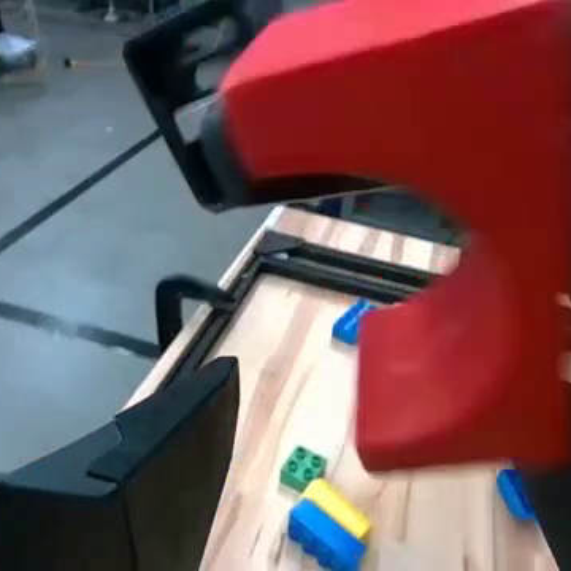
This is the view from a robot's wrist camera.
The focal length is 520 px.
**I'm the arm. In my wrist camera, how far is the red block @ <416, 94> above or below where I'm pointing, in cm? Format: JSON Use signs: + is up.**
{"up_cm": 5.6}

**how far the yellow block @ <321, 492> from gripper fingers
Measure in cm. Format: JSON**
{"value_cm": 35.9}

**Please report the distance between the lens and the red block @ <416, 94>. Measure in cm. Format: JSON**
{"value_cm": 4.9}

